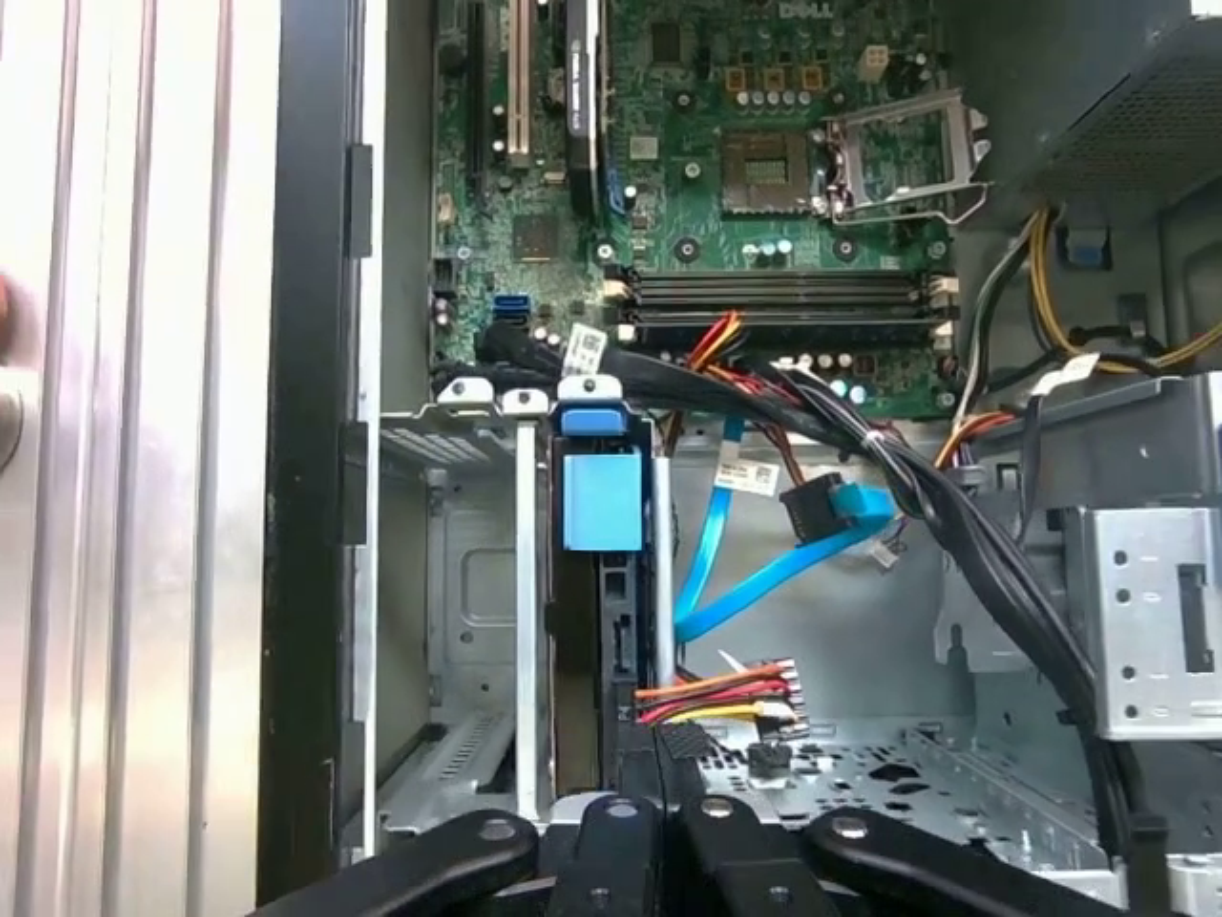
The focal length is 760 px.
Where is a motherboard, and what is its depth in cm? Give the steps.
Pixel: (659, 167)
Opposite edges: (435, 204), (943, 209)
Size in pixels = √((943 − 435)² + (209 − 204)²) = 508 px
True size ≈ 23.6 cm
Distance = focal length × true size / size in pixels = 760 × 23.6 / 508 = 35.3 cm
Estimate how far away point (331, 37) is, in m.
0.20
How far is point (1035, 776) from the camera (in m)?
0.30
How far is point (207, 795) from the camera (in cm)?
35.7
